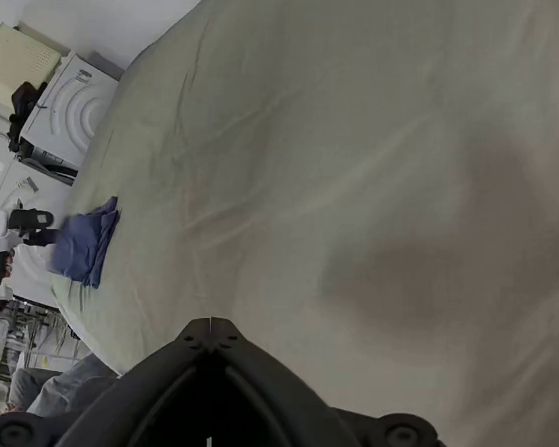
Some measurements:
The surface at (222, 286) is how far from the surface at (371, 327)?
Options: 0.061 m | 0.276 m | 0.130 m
0.130 m
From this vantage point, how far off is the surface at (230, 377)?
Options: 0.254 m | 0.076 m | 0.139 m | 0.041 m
0.076 m
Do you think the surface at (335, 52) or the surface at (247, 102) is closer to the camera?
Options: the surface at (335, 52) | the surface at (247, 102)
the surface at (335, 52)
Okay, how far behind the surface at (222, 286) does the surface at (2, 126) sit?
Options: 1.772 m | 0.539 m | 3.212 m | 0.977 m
0.977 m
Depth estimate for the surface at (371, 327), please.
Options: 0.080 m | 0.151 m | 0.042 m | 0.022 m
0.151 m
